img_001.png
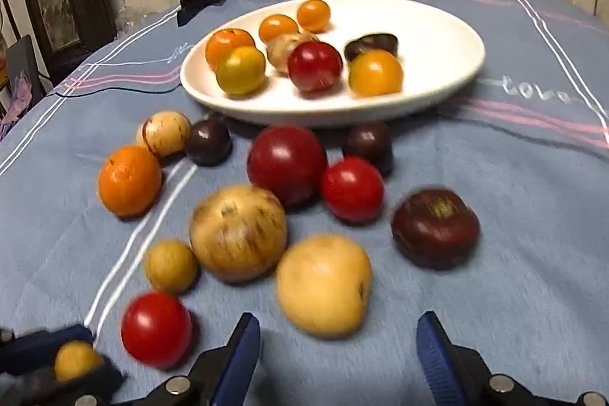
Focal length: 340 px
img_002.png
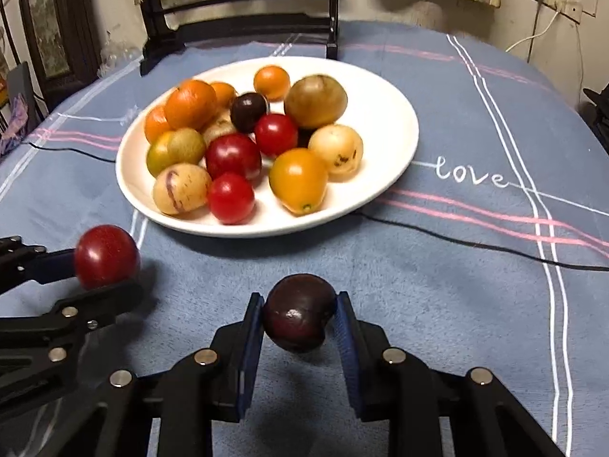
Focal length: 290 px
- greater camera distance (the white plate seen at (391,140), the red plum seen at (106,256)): The white plate
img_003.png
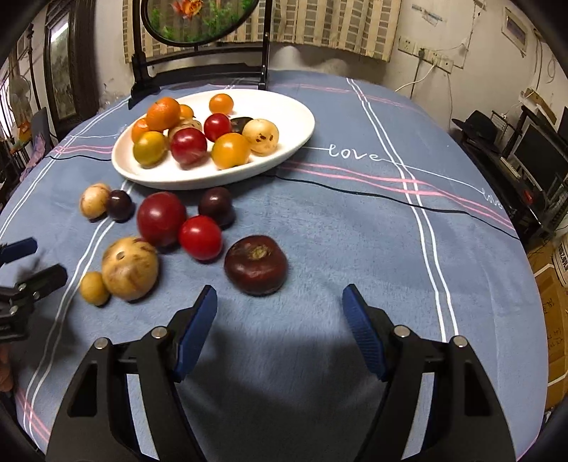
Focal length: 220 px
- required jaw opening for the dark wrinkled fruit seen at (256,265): 4 centimeters
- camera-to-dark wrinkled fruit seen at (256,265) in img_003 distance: 13 centimeters
